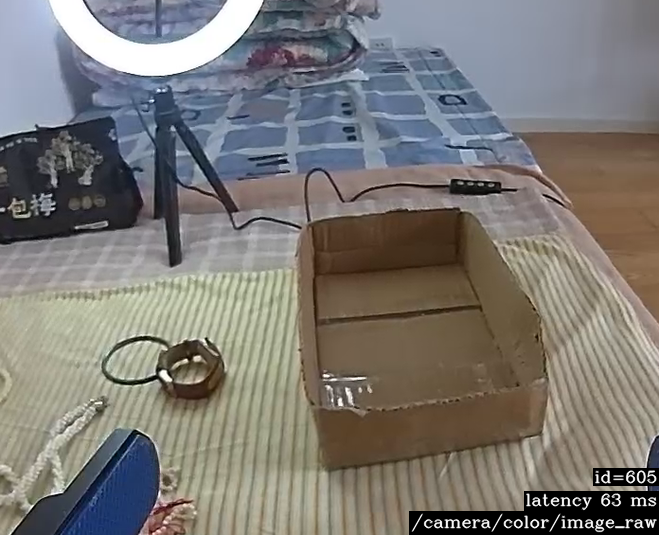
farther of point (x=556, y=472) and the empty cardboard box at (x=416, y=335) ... empty cardboard box at (x=416, y=335)
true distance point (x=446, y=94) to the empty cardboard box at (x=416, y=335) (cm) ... 90.5
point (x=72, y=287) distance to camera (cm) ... 62.2
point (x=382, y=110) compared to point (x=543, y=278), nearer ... point (x=543, y=278)
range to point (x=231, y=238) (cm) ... 69.1
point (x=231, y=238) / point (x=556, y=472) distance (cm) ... 46.0
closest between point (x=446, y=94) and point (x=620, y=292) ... point (x=620, y=292)
